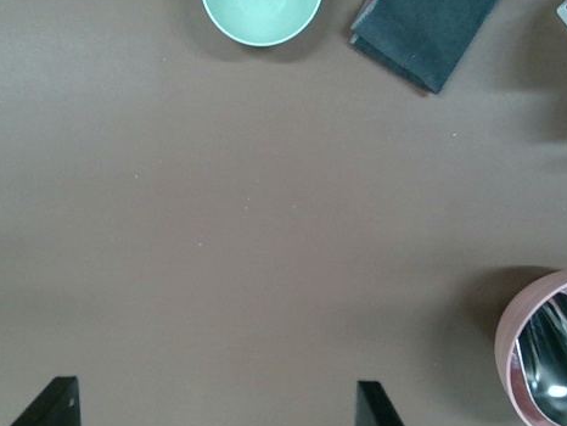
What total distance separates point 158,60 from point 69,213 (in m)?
0.206

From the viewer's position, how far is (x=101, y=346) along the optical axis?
1.870ft

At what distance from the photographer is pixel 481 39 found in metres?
0.527

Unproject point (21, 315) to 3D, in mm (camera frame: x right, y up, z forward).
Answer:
(-325, -128, 559)

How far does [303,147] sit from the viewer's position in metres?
0.539

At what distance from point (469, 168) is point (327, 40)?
215 millimetres

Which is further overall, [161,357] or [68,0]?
[161,357]

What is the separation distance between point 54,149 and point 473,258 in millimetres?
507

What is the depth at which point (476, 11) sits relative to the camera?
0.510 m

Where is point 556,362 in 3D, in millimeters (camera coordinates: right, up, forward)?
(296, -162, 525)

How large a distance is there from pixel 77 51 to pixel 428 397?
588 millimetres

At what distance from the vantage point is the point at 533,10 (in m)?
0.525

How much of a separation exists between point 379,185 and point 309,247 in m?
0.107

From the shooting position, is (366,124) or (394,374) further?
(394,374)

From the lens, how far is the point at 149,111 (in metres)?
0.524

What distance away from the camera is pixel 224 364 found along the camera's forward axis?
58.0cm

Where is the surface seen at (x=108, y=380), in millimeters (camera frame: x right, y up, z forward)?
(-221, -212, 579)

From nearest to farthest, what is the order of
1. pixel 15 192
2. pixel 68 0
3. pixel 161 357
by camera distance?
pixel 68 0
pixel 15 192
pixel 161 357

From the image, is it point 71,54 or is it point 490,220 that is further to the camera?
point 490,220

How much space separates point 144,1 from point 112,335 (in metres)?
0.392

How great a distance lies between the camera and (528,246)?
0.569 m

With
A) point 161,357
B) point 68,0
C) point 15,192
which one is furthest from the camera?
point 161,357

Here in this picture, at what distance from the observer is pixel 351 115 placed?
535mm
